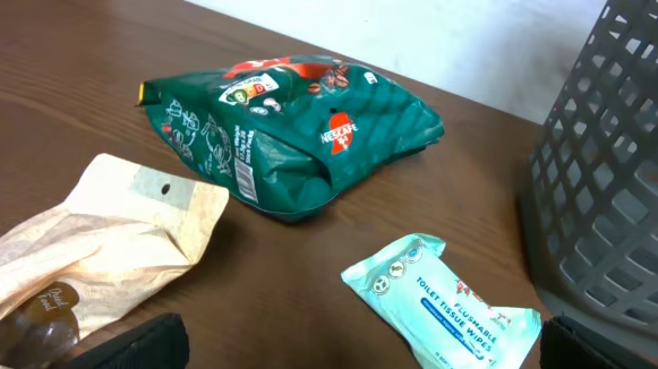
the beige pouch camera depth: 19.2 centimetres
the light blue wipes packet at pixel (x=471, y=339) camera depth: 22.0 centimetres
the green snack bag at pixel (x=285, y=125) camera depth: 27.8 centimetres
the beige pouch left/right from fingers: 14.0 centimetres to the left
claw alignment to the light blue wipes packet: 6.6 centimetres to the right, 9.7 centimetres down
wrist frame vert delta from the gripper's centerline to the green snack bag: 0.4 centimetres up
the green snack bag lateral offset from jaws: 5.8 centimetres to the left
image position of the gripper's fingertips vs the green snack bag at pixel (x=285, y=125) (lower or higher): lower
